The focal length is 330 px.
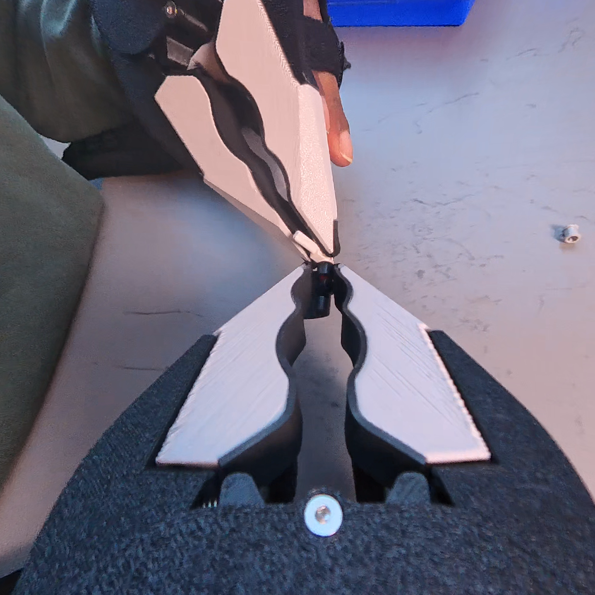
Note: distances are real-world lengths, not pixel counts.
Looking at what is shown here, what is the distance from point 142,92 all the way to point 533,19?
331mm

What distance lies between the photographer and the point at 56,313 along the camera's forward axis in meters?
0.234

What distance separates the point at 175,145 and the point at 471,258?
164mm

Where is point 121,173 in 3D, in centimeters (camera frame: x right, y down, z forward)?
(-15.2, -10.8, 31.1)

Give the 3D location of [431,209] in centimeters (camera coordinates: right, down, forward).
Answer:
(8.7, -5.6, 20.7)

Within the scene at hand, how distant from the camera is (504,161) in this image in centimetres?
20.9

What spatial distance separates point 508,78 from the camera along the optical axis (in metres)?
0.245

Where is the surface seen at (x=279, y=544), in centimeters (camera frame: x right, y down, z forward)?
(-0.2, 3.6, 4.8)

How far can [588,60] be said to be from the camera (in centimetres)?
23.2

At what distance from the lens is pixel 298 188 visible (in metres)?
0.135

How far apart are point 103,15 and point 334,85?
3.98 inches

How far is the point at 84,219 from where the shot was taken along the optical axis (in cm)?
26.9

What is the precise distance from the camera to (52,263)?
23.8 centimetres

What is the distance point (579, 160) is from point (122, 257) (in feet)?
1.044

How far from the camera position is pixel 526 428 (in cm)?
6.5

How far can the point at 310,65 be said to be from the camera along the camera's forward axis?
136 millimetres
